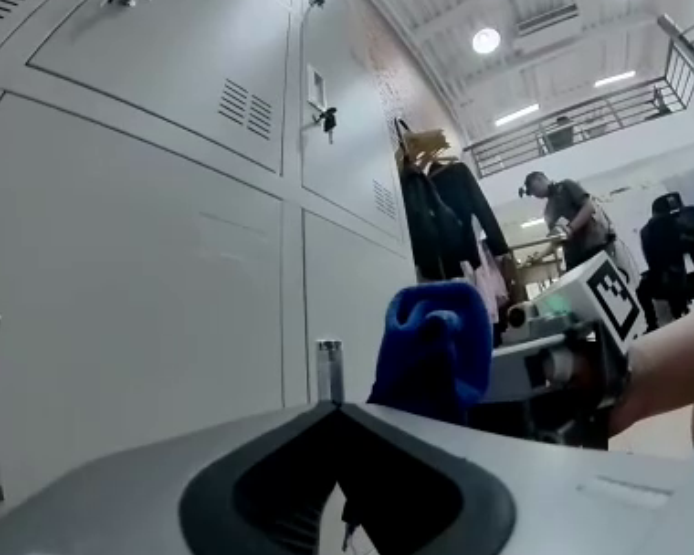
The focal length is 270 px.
[request] Is the distance from the camera to the cloth @ (433, 347) greater than the distance to the point at (380, 256)? Answer yes or no.
[reply] No.
[request] What's the depth to the point at (172, 418)? Tell me briefly.
[reply] Around 0.151 metres.
[request] distance from camera to the point at (285, 225)? Tell me briefly.
[reply] 0.279 metres from the camera.
[request] Estimate the camera's range to the point at (537, 367). Tell me briefly.
[reply] 0.150 metres or so.
[request] The point at (324, 128) — depth? Tell me briefly.
[reply] Estimated at 0.387 metres.
[request] Can you tell how far the point at (141, 369) is from the camera? Tell me briefly.
[reply] 0.145 metres, roughly.
[request] What is the distance between the cloth @ (433, 347) and the point at (537, 367), measured point to point? Tell me briefly.
[reply] roughly 0.085 metres
